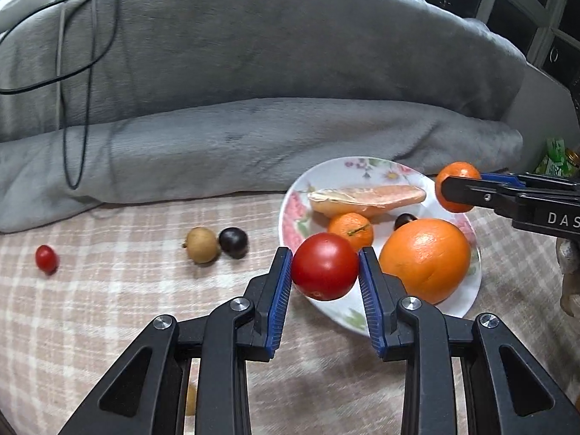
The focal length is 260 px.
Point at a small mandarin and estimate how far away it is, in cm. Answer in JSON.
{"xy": [351, 230], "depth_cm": 19.5}
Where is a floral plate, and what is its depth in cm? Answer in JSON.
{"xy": [355, 165], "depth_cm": 25.9}
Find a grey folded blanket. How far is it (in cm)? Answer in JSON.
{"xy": [254, 74], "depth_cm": 21.9}
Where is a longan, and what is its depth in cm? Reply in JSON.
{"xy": [201, 245], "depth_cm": 17.5}
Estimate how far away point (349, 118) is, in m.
0.258
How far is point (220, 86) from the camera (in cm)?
21.5
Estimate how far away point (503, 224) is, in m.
0.287
